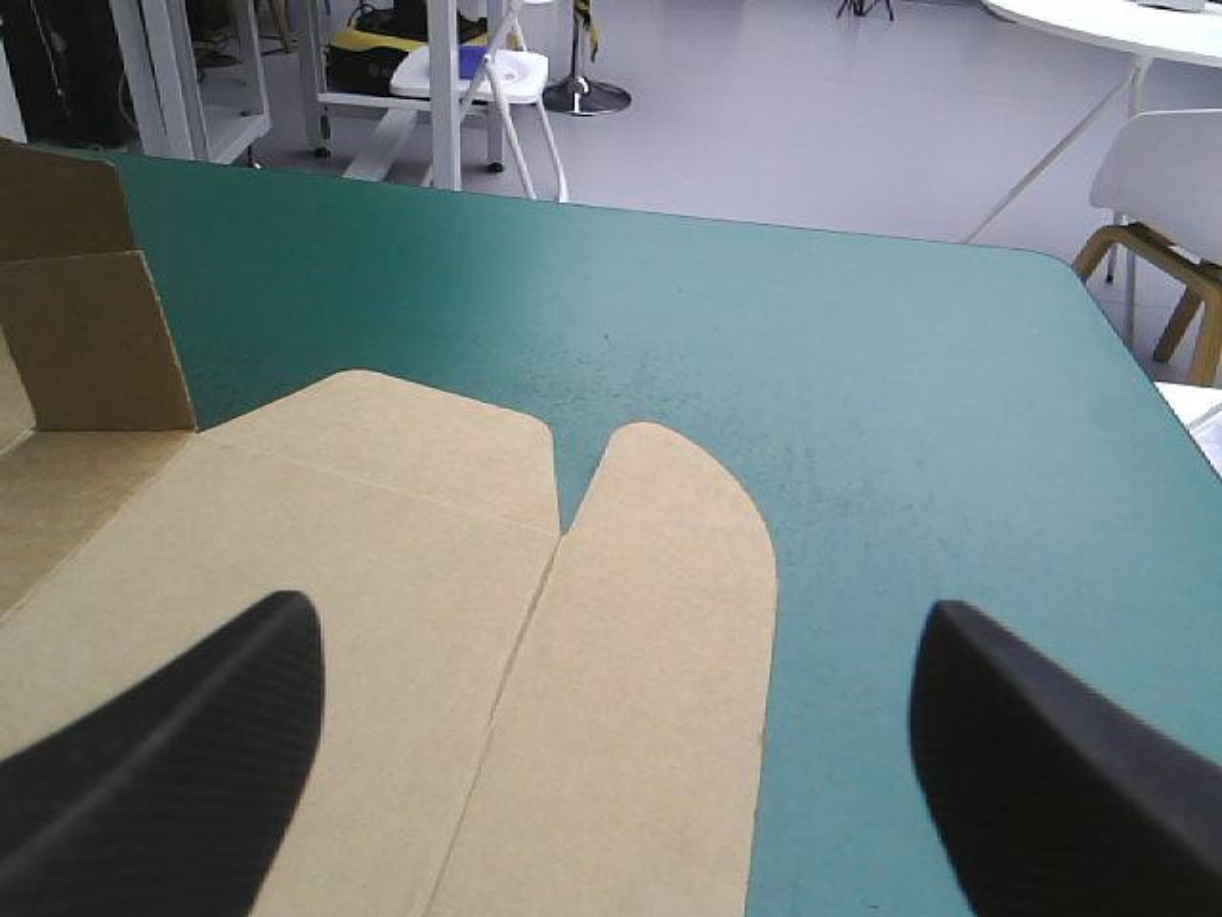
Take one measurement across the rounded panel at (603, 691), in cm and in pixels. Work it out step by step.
Real size ~ 10.0 cm
Edge pixels: (514, 660), (761, 746)
Size in pixels = sqrt((761 - 514)**2 + (746 - 660)**2) = 262 px
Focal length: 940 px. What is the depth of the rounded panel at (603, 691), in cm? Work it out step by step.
Distance = focal length * real size / size in pixels = 940 * 10.0 / 262 = 35.9 cm
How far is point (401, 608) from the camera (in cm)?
39.2
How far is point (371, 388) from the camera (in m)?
0.526
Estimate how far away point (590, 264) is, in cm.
68.7
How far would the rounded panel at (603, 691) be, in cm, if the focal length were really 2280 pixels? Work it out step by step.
Distance = focal length * real size / size in pixels = 2280 * 10.0 / 262 = 87.0 cm
